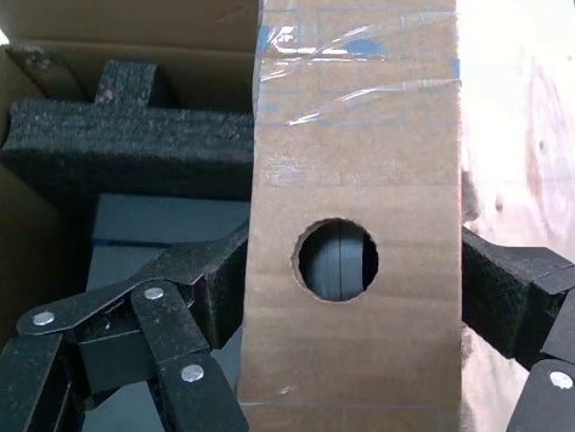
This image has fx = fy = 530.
estimated 3D distance, the dark foam near [101, 133] to the point at [35, 7] (mm): 96
closer one (the point at [112, 173], the point at [529, 140]): point at [112, 173]
the point at [103, 275] distance from viewpoint (mm): 467
the point at [83, 13] or the point at [537, 28] nearer camera: point at [83, 13]
the dark foam near [101, 133] distance from lens (mm): 394
the point at [28, 164] z-depth (mm): 414
the point at [35, 7] z distance from camera (mm): 375
the point at [112, 173] to the point at [28, 164] dist (mm): 62
